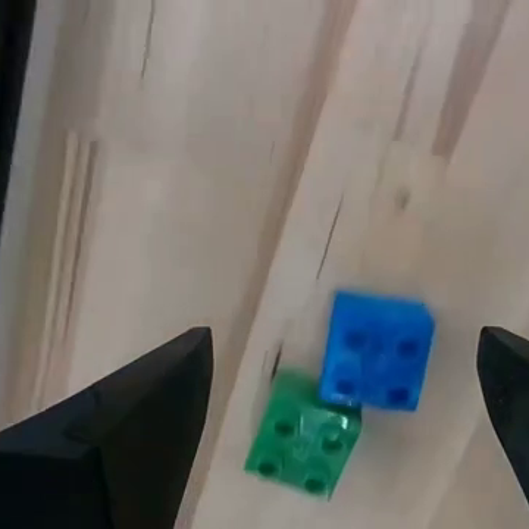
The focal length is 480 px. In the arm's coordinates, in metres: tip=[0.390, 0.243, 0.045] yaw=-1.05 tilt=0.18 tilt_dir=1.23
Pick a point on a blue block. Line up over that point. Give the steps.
Blue block: at (381, 332)
Where the gripper would land: (355, 306)
Gap right in the image ≈ 0.008 m
Gap up in the image ≈ -0.007 m
Image right, in the arm's axes = (cos(yaw), sin(yaw)) = (cos(-1.05), sin(-1.05)) = (0.498, -0.867)
Image up, in the arm's axes = (-sin(yaw), cos(yaw)) = (0.867, 0.498)
Move = gap right · image right + gap up · image up = 0.008 · (0.498, -0.867) + (-0.007) · (0.867, 0.498) = (-0.002, -0.010) m
Target = tip + move = (0.390, 0.243) + (-0.002, -0.010) = (0.388, 0.233) m
Length of the move = √((-0.002)² + (-0.010)²) = 0.010 m
Lined up to begin with (within 0.02 m)? 0.010 < 0.02, so yes
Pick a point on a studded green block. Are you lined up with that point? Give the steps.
Studded green block: at (309, 431)
Where the gripper would land: (355, 306)
Gap right in the image ≈ -0.014 m
Gap up in the image ≈ -0.041 m
Image right, in the arm's axes = (cos(yaw), sin(yaw)) = (cos(-1.05), sin(-1.05)) = (0.498, -0.867)
Image up, in the arm's axes = (-sin(yaw), cos(yaw)) = (0.867, 0.498)
Move = gap right · image right + gap up · image up = -0.014 · (0.498, -0.867) + (-0.041) · (0.867, 0.498) = (-0.043, -0.008) m
Target = tip + move = (0.390, 0.243) + (-0.043, -0.008) = (0.347, 0.235) m
Length of the move = √((-0.043)² + (-0.008)²) = 0.044 m
Lined up (within 0.02 m)? 0.044 ≥ 0.02, so no
